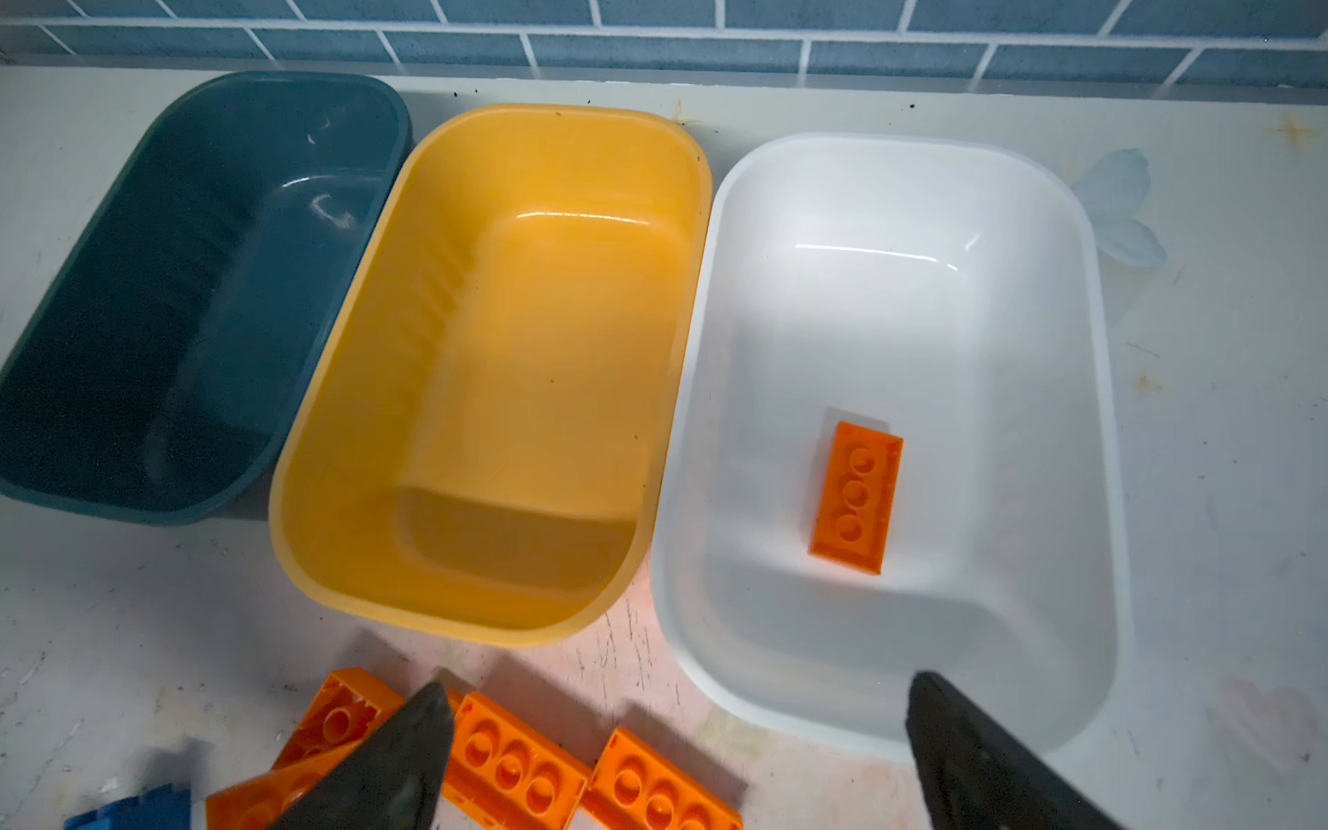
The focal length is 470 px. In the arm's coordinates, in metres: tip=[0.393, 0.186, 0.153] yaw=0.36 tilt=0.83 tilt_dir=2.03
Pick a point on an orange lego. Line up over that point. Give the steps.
Orange lego: at (643, 793)
Going straight down, the gripper lands at: (693, 665)
Gap right in the picture: about -0.027 m
Gap up in the picture: about -0.052 m
Picture right, in the arm's axes = (cos(yaw), sin(yaw)) = (cos(0.36), sin(0.36)) = (0.936, 0.352)
Picture up, in the arm's axes = (-sin(yaw), cos(yaw)) = (-0.352, 0.936)
Move = gap right * picture right + gap up * picture up = -0.027 * (0.936, 0.352) + (-0.052) * (-0.352, 0.936) = (-0.007, -0.058) m
New position = tip + move = (0.393, 0.186) + (-0.007, -0.058) = (0.386, 0.128) m
Distance to move = sqrt((-0.007)^2 + (-0.058)^2) = 0.058 m
Lined up to begin with (within 0.02 m)? 0.058 >= 0.02, so no
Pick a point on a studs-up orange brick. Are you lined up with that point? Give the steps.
Studs-up orange brick: at (851, 531)
Going straight down, the gripper lands at: (693, 665)
Gap right in the picture: about 0.072 m
Gap up in the picture: about 0.050 m
Picture right, in the arm's axes = (cos(yaw), sin(yaw)) = (cos(0.36), sin(0.36)) = (0.936, 0.352)
Picture up, in the arm's axes = (-sin(yaw), cos(yaw)) = (-0.352, 0.936)
Move = gap right * picture right + gap up * picture up = 0.072 * (0.936, 0.352) + 0.050 * (-0.352, 0.936) = (0.050, 0.072) m
New position = tip + move = (0.393, 0.186) + (0.050, 0.072) = (0.443, 0.258) m
Distance to move = sqrt(0.050^2 + 0.072^2) = 0.088 m
Lined up (within 0.02 m)? 0.088 >= 0.02, so no
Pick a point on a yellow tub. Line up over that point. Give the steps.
Yellow tub: at (472, 465)
Going straight down, the gripper lands at: (693, 665)
Gap right in the picture: about -0.124 m
Gap up in the picture: about 0.091 m
Picture right, in the arm's axes = (cos(yaw), sin(yaw)) = (cos(0.36), sin(0.36)) = (0.936, 0.352)
Picture up, in the arm's axes = (-sin(yaw), cos(yaw)) = (-0.352, 0.936)
Move = gap right * picture right + gap up * picture up = -0.124 * (0.936, 0.352) + 0.091 * (-0.352, 0.936) = (-0.148, 0.042) m
New position = tip + move = (0.393, 0.186) + (-0.148, 0.042) = (0.245, 0.228) m
Distance to move = sqrt((-0.148)^2 + 0.042^2) = 0.154 m
Lined up to begin with (within 0.02 m)? 0.154 >= 0.02, so no
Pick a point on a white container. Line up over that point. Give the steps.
White container: at (901, 295)
Going straight down, the gripper lands at: (693, 665)
Gap right in the picture: about 0.119 m
Gap up in the picture: about 0.173 m
Picture right, in the arm's axes = (cos(yaw), sin(yaw)) = (cos(0.36), sin(0.36)) = (0.936, 0.352)
Picture up, in the arm's axes = (-sin(yaw), cos(yaw)) = (-0.352, 0.936)
Move = gap right * picture right + gap up * picture up = 0.119 * (0.936, 0.352) + 0.173 * (-0.352, 0.936) = (0.050, 0.204) m
New position = tip + move = (0.393, 0.186) + (0.050, 0.204) = (0.443, 0.390) m
Distance to move = sqrt(0.050^2 + 0.204^2) = 0.210 m
Lined up to begin with (within 0.02 m)? 0.210 >= 0.02, so no
